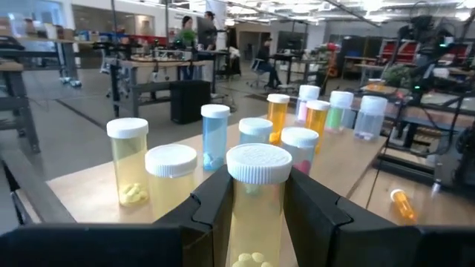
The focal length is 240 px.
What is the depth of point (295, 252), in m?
0.086
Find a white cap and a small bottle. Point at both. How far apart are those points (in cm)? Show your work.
White cap: at (260, 162), depth ≈ 9.2 cm
Small bottle: at (128, 129), depth ≈ 16.2 cm
Difference in the image plane ≈ 8.4 cm
Depth difference = 16.2 - 9.2 = 7.0 cm
Total distance = √(difference in the image plane² + depth difference²) = √(8.4² + 7.0²) = 10.9 cm
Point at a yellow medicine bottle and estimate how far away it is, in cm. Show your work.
Position in the image: (317, 106)
Opposite edges: (305, 123), (324, 128)
Size in pixels = √((324 - 305)² + (128 - 123)²) = 20 px
Real size ≈ 2.4 cm
Depth = focal length × real size / size in pixels = 240 × 2.4 / 20 = 28.8 cm
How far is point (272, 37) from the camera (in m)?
5.177
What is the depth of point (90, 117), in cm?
324.1
